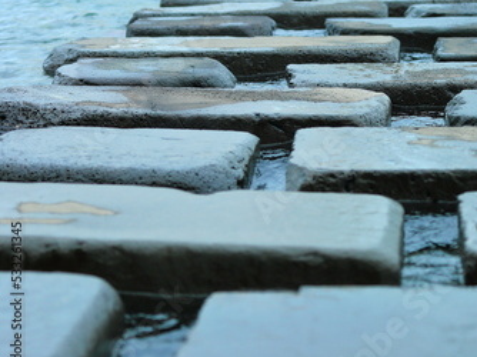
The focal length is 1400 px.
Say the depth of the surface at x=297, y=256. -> About 7.7 ft.
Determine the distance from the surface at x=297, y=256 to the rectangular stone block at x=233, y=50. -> About 4.3 ft.
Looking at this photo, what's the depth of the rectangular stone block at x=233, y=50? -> About 11.7 ft.
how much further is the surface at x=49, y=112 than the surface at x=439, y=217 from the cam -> About 1.3 ft.
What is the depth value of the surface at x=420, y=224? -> About 8.5 ft.
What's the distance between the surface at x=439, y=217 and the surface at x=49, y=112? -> About 3.1 ft.
